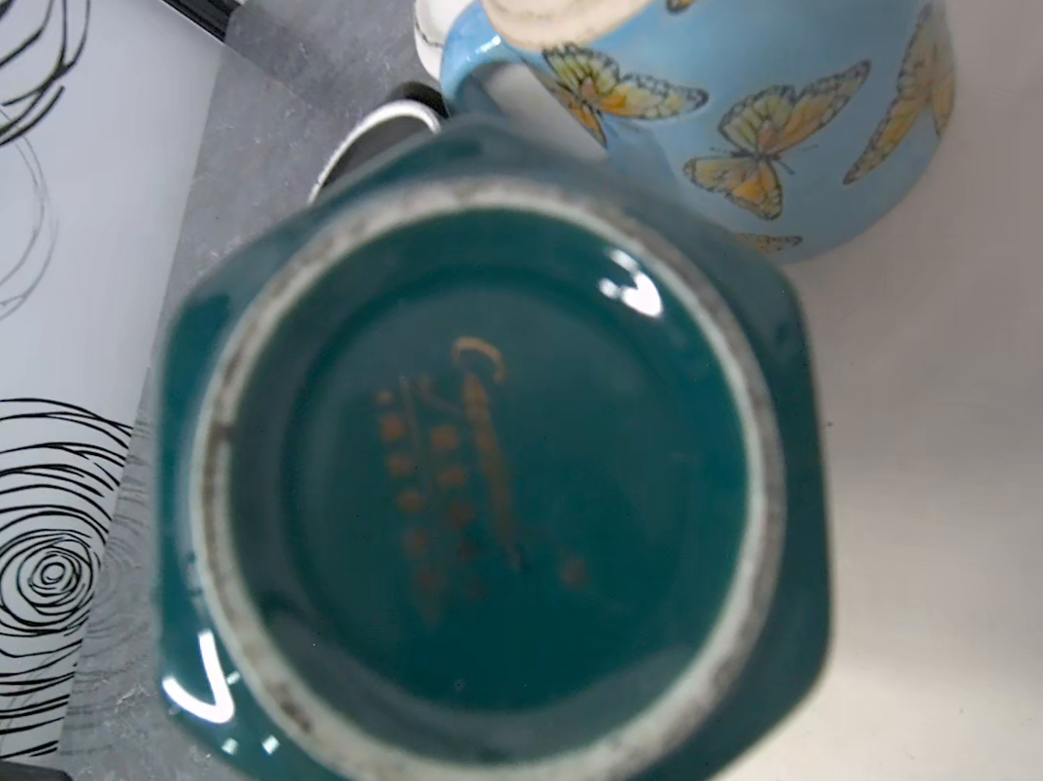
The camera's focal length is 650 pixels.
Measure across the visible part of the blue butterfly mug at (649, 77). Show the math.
Real span ≈ 13.9 cm
Edges: (440, 77), (954, 77)
Span in pixels = 954 - 440 = 514 px
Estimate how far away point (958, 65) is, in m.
0.184
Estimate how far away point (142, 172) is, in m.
0.639
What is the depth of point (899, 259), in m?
0.186
